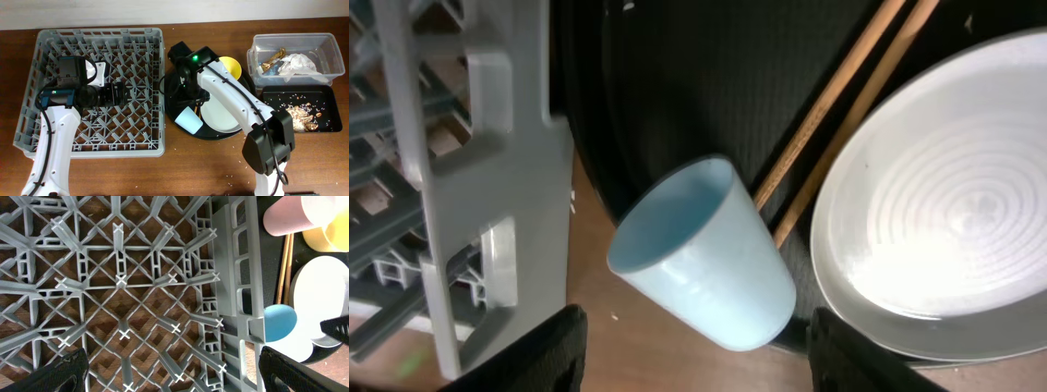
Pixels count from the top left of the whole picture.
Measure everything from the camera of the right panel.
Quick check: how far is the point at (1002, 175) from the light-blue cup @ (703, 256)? The distance is about 17.0 cm.
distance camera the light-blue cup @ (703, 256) It's 14.2 cm away.
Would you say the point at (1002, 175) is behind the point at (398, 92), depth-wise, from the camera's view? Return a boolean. true
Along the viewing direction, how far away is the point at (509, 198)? 15.7 cm or so.
